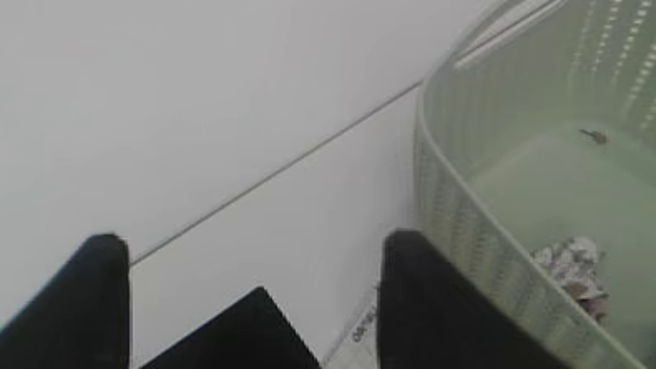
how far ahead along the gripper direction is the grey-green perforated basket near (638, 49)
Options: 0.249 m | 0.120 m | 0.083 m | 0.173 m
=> 0.249 m
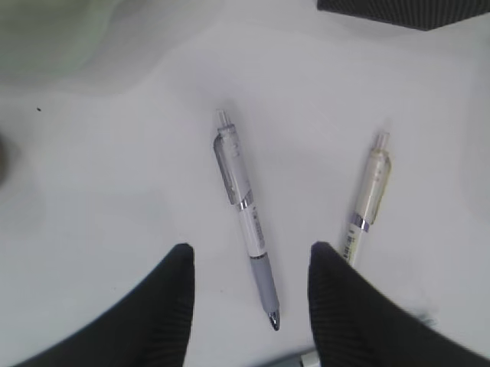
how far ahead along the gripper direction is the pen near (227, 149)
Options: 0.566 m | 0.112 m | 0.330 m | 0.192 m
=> 0.112 m
